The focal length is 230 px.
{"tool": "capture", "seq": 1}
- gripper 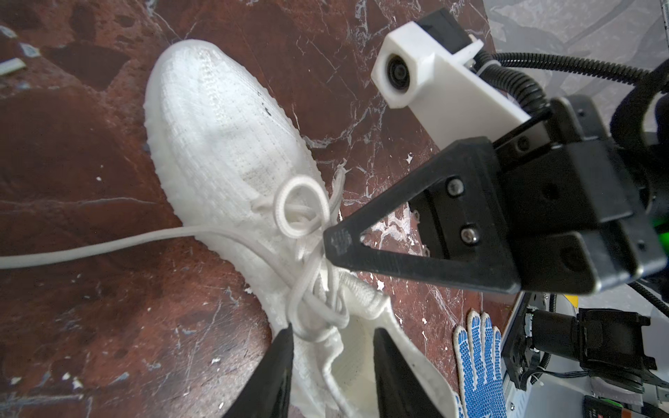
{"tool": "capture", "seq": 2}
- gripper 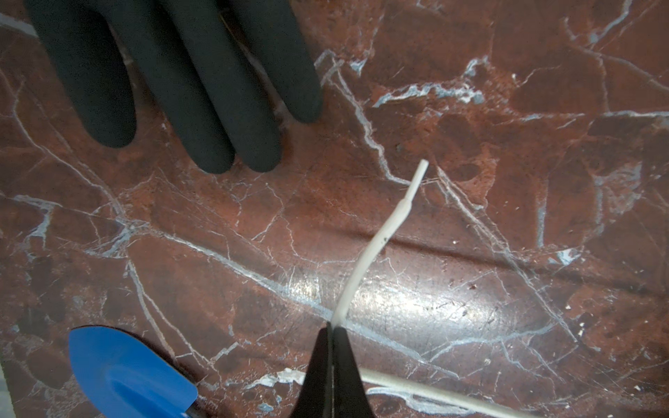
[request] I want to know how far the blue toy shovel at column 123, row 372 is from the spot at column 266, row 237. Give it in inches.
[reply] About 5.5 inches.
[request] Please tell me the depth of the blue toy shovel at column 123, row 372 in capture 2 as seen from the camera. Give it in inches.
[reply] About 6.4 inches.
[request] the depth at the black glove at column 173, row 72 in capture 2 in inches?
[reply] About 4.0 inches.
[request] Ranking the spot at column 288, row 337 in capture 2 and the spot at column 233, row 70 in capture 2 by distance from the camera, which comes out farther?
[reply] The spot at column 288, row 337 in capture 2.
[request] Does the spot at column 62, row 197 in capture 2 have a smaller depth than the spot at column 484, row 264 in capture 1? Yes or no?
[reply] No.
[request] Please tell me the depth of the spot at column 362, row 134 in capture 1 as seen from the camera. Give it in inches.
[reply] About 9.4 inches.
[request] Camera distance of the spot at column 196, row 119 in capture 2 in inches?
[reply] About 4.2 inches.
